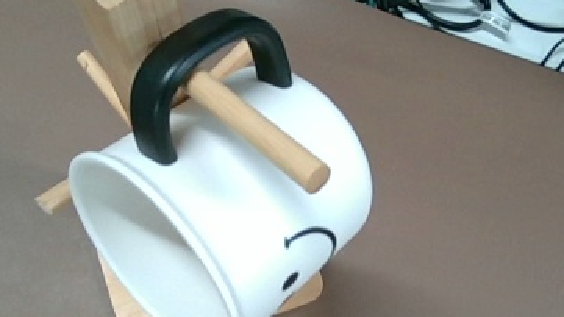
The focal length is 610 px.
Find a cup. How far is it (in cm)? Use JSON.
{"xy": [199, 224], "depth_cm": 19.3}
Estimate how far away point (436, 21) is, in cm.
58.4
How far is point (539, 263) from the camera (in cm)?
51.4
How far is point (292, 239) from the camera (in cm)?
21.4
